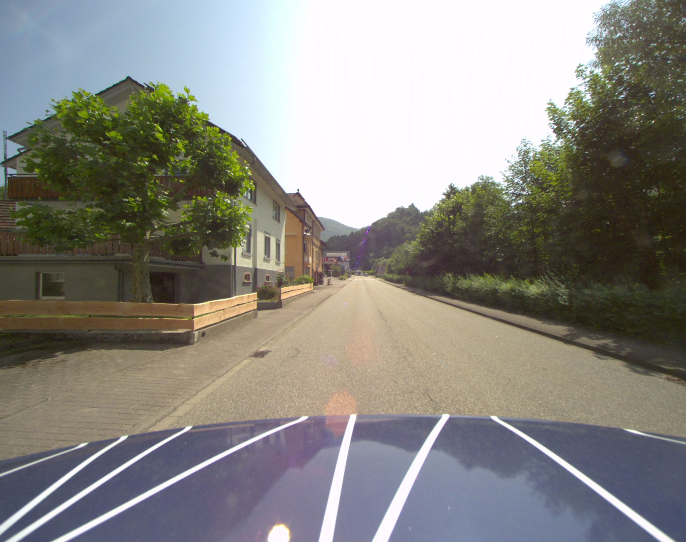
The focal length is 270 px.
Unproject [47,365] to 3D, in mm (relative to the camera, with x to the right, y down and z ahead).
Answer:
(-4997, 1608, 4816)

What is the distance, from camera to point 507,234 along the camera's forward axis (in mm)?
16688

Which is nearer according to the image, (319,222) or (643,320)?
(643,320)

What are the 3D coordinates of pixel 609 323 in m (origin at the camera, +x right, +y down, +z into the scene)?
(6.75, 1.32, 6.63)

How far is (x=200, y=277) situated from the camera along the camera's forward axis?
13.3 metres

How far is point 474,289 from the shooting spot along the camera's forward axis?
14321 millimetres

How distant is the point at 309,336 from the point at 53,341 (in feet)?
17.3

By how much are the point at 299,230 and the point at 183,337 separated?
882 inches

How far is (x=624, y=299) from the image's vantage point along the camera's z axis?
6547 mm

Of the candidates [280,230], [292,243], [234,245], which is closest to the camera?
[234,245]

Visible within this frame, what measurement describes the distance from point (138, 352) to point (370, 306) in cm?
1024

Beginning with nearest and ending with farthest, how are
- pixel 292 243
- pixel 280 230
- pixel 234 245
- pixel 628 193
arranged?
pixel 234 245 → pixel 628 193 → pixel 280 230 → pixel 292 243

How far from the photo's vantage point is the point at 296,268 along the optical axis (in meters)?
28.7

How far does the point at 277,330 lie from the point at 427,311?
705 cm

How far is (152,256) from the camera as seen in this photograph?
10.2 m

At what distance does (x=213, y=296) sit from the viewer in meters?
13.2

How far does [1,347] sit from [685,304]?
13430 mm

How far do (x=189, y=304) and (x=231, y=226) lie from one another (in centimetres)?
701

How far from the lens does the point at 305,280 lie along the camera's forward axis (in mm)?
21098

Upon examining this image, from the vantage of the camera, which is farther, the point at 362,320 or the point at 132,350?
the point at 362,320

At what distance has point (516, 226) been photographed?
52.5 ft

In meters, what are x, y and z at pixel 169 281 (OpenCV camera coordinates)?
(-8.26, 0.54, 13.48)

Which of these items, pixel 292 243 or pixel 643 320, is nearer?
pixel 643 320
